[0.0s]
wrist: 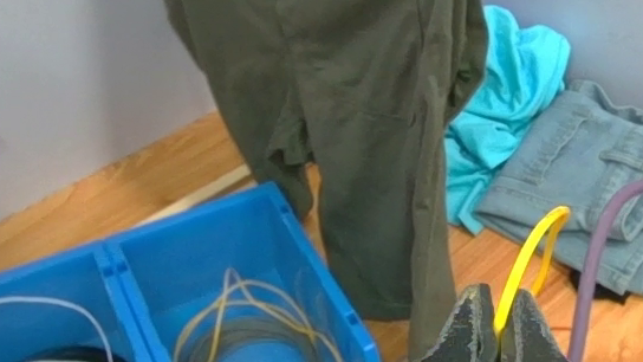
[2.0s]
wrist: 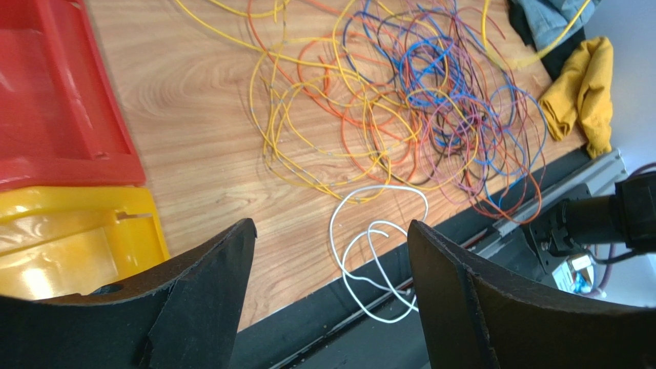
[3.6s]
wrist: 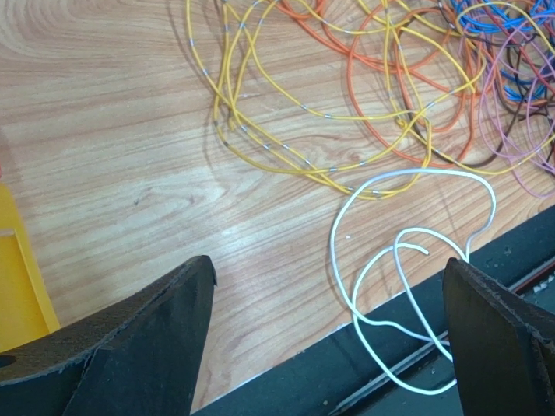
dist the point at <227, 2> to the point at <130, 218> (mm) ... 112
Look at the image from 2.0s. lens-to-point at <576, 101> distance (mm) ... 537
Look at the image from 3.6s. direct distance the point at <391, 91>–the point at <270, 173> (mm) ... 90
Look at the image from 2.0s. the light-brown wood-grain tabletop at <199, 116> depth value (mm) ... 234
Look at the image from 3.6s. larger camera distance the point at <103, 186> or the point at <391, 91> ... point at <391, 91>
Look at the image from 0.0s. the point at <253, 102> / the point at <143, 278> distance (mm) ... 190
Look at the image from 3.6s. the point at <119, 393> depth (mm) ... 86
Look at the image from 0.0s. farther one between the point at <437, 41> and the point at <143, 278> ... point at <143, 278>
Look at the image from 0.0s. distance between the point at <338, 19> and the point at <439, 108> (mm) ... 110
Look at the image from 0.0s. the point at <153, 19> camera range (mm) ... 859
